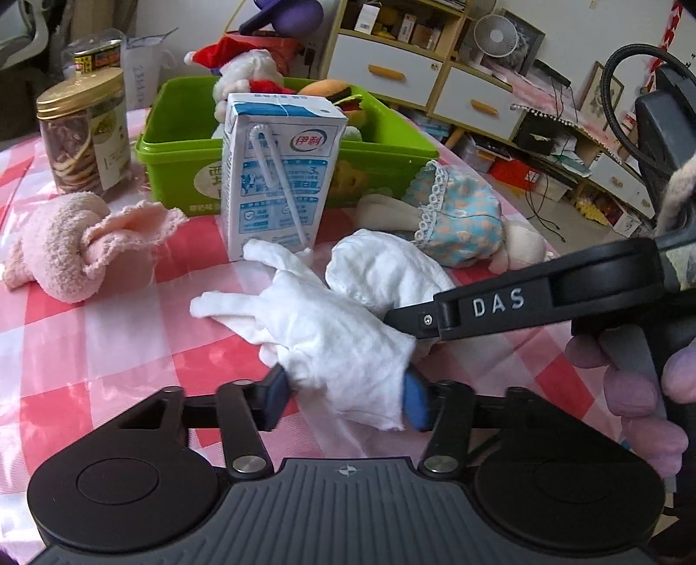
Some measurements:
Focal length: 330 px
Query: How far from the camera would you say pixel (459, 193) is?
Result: Around 24.7 centimetres.
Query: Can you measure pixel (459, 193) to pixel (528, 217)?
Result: Around 109.4 centimetres.
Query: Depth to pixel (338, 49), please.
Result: Around 79.8 centimetres.
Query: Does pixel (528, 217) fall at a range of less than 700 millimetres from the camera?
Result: No.
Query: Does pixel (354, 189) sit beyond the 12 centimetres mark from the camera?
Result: Yes.
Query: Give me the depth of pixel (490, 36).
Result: Around 83.9 centimetres.
